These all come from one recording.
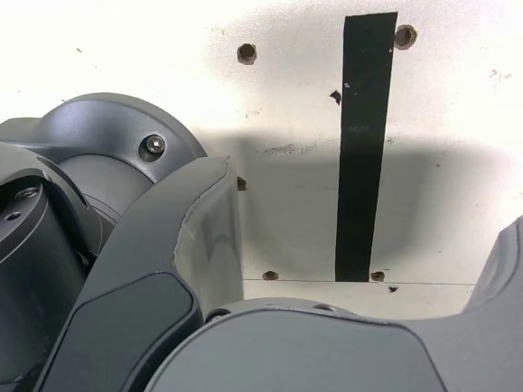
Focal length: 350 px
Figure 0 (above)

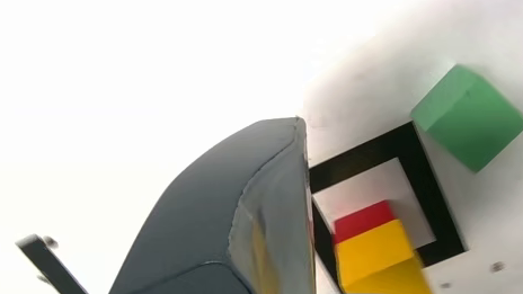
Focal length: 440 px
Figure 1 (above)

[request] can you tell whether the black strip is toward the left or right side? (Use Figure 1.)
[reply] left
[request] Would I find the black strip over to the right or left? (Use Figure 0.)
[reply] right
